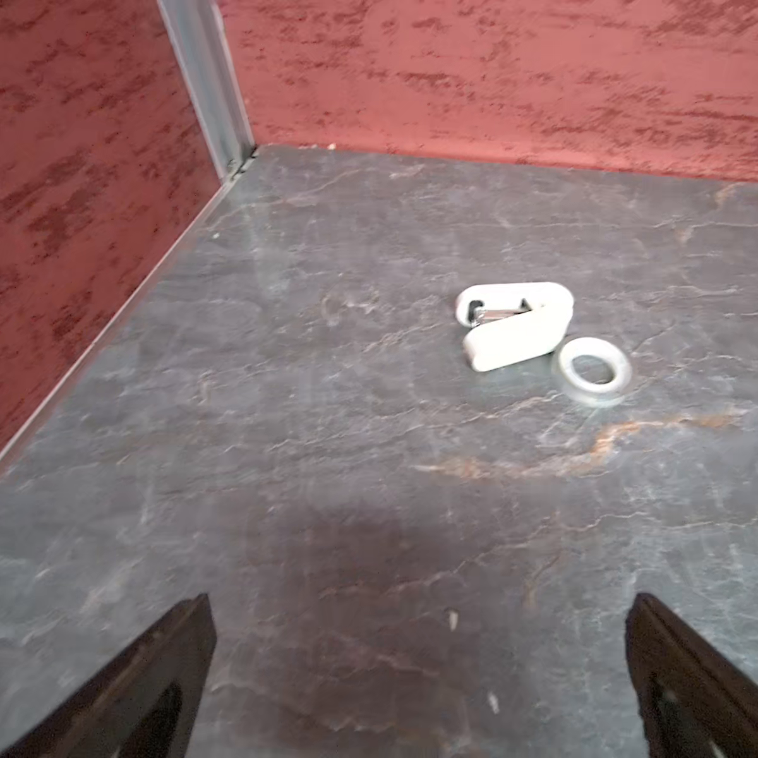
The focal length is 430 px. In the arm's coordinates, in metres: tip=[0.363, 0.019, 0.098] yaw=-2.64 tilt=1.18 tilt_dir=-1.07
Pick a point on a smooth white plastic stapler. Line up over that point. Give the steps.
Smooth white plastic stapler: pixel (516, 325)
Going straight down, the gripper lands at: (415, 677)
Offset right in the picture ≈ 0.058 m
Offset up in the picture ≈ 0.154 m
Picture right, in the arm's axes = (cos(yaw), sin(yaw)) = (cos(-2.64), sin(-2.64)) = (-0.877, -0.481)
Picture up, in the arm's axes = (-sin(yaw), cos(yaw)) = (0.481, -0.877)
Move = offset right × picture right + offset up × picture up = 0.058 × (-0.877, -0.481) + 0.154 × (0.481, -0.877) = (0.023, -0.163) m
New position = tip + move = (0.363, 0.019) + (0.023, -0.163) = (0.386, -0.144) m
Length of the move = √(0.023² + (-0.163)²) = 0.165 m
Already lined up (within 0.02 m)? 0.165 ≥ 0.02, so no
